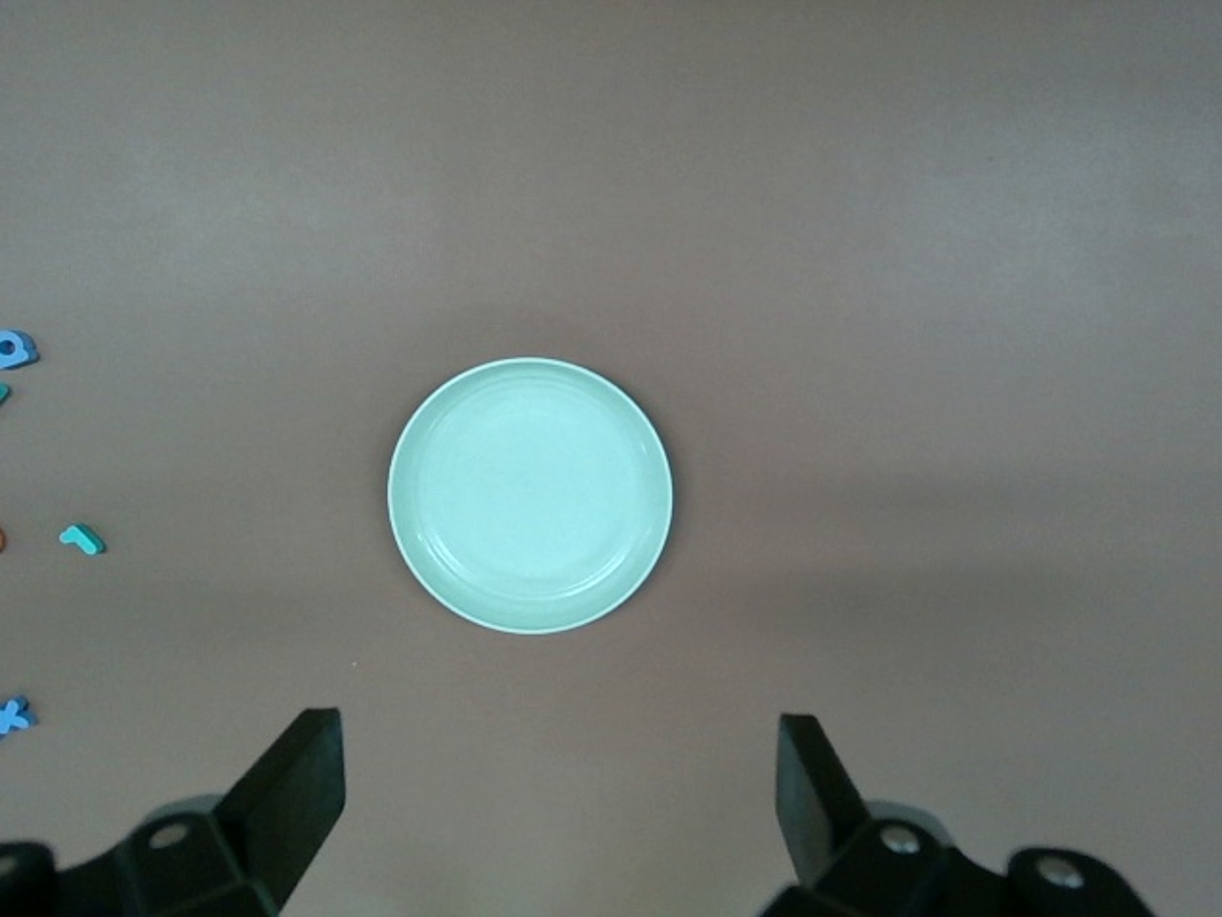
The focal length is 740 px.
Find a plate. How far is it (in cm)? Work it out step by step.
Pixel: (531, 497)
Endpoints: (388, 495), (671, 495)
Apparent size = 671 - 388 = 283 px
Actual size ≈ 19.8 cm
Depth = focal length · actual size / apparent size = 740 · 19.8 / 283 = 51.8 cm
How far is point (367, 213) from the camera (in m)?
0.504
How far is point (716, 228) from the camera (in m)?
0.509
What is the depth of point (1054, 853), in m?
0.099
